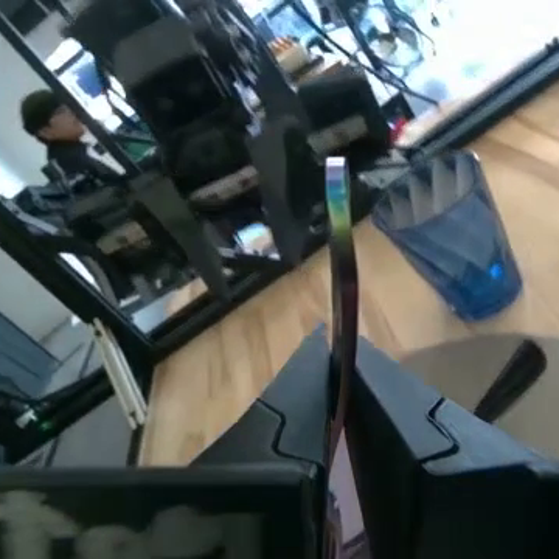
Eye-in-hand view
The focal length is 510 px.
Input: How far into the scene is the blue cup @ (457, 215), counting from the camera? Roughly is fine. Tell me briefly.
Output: In this image, the depth of the blue cup @ (457, 215) is roughly 35 centimeters.
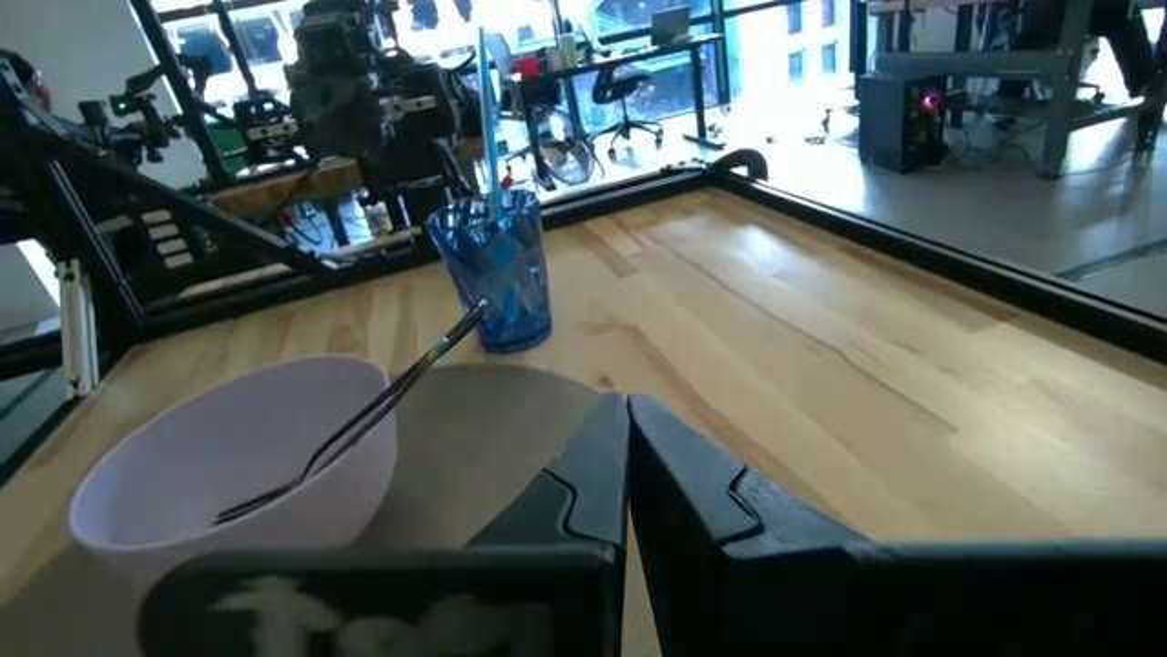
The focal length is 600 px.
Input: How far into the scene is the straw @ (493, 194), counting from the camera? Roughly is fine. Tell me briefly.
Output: In this image, the depth of the straw @ (493, 194) is roughly 47 centimeters.
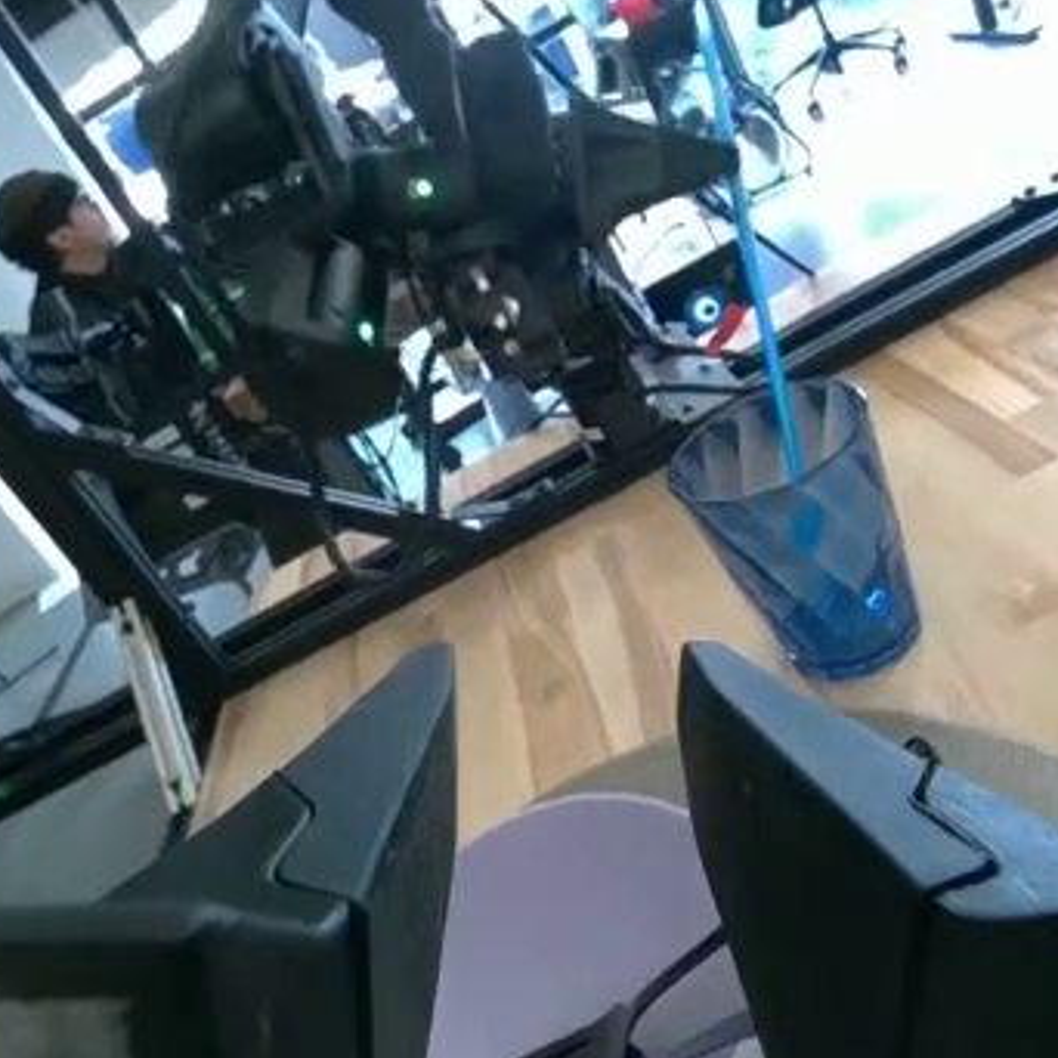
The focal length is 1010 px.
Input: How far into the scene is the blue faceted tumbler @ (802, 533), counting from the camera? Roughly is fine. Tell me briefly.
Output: In this image, the depth of the blue faceted tumbler @ (802, 533) is roughly 41 centimeters.
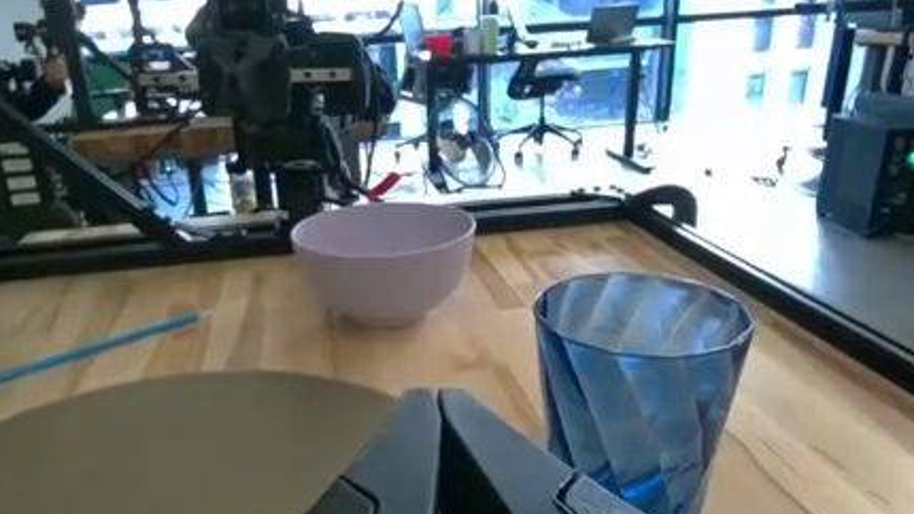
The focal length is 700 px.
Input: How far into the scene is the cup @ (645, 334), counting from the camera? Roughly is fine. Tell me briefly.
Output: In this image, the depth of the cup @ (645, 334) is roughly 31 centimeters.
